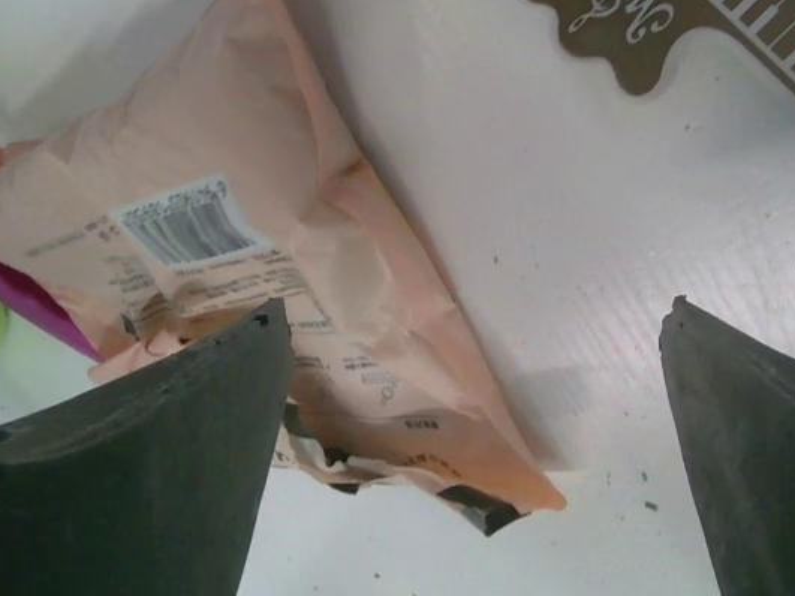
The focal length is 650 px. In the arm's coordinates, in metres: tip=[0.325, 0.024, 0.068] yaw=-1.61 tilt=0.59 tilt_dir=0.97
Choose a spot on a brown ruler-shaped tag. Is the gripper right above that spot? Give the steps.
Brown ruler-shaped tag: at (743, 20)
Spot straight below the gripper: (577, 194)
Offset right in the picture ≈ 0.036 m
Offset up in the picture ≈ 0.058 m
Picture right, in the arm's axes = (cos(yaw), sin(yaw)) = (cos(-1.61), sin(-1.61)) = (-0.039, -0.999)
Picture up, in the arm's axes = (-sin(yaw), cos(yaw)) = (0.999, -0.039)
Move = offset right * picture right + offset up * picture up = 0.036 * (-0.039, -0.999) + 0.058 * (0.999, -0.039) = (0.057, -0.038) m
Goal = tip + move = (0.325, 0.024) + (0.057, -0.038) = (0.382, -0.014) m
Distance to move = sqrt(0.057^2 + (-0.038)^2) = 0.069 m
Lined up (within 0.02 m)? 0.069 >= 0.02, so no
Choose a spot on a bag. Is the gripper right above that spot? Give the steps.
Bag: at (264, 253)
Spot straight below the gripper: (577, 194)
Offset right in the picture ≈ -0.100 m
Offset up in the picture ≈ -0.034 m
Picture right, in the arm's axes = (cos(yaw), sin(yaw)) = (cos(-1.61), sin(-1.61)) = (-0.039, -0.999)
Picture up, in the arm's axes = (-sin(yaw), cos(yaw)) = (0.999, -0.039)
Move = offset right * picture right + offset up * picture up = -0.100 * (-0.039, -0.999) + (-0.034) * (0.999, -0.039) = (-0.030, 0.101) m
Goal = tip + move = (0.325, 0.024) + (-0.030, 0.101) = (0.295, 0.125) m
Distance to move = sqrt((-0.030)^2 + 0.101^2) = 0.105 m
Lined up (within 0.02 m)? 0.105 >= 0.02, so no
